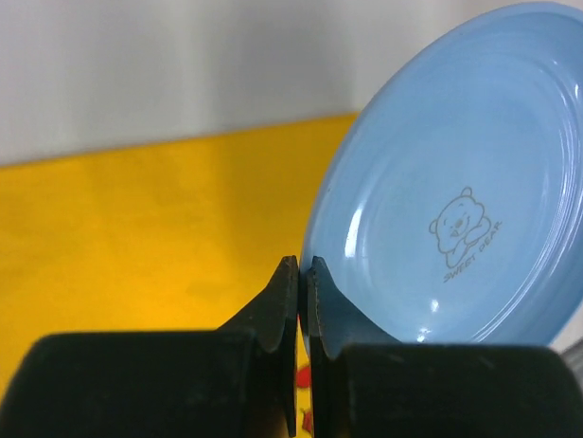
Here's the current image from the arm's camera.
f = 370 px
Find the distance between the surface at (x=486, y=112) and the camera. Report lengths in cm. Format: JSON
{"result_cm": 15.7}

Find the distance between the surface at (x=368, y=212) and the camera. Report lengths in cm. Format: JSON
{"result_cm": 15.7}

Find the distance between the surface at (x=24, y=108) and the camera. Report lengths in cm. Format: JSON
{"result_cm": 20.0}

Find the distance between the surface at (x=12, y=133) and the camera. Report lengths in cm. Format: JSON
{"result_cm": 20.0}

